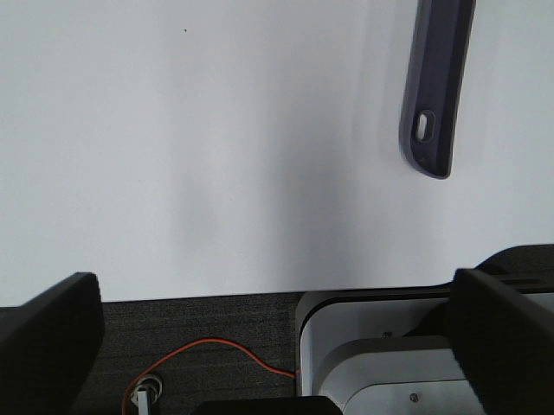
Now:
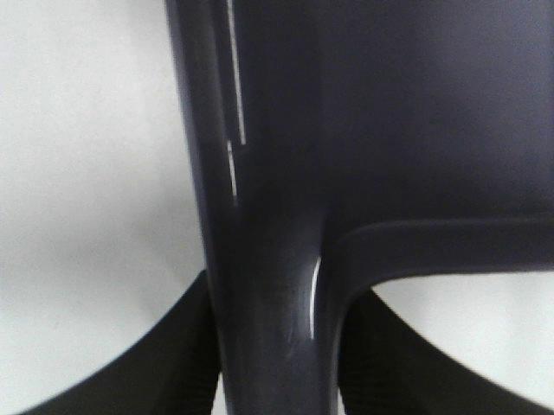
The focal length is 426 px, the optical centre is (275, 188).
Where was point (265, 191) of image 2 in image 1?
out of view
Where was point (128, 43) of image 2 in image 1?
out of view
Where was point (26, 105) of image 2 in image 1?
out of view
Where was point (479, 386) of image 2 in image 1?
on the gripper
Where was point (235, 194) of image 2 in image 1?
out of view
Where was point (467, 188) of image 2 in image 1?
out of view
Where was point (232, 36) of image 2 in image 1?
out of view
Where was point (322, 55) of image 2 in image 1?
out of view
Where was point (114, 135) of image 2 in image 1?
out of view
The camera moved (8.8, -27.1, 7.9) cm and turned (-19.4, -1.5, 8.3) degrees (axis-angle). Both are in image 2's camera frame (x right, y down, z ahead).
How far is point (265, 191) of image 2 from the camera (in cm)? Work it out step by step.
Match in image 1: out of view, so can't triangulate
Depth ~ 12.5 cm
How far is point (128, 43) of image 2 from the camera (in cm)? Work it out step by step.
Match in image 1: out of view, so can't triangulate
Depth ~ 10.9 cm
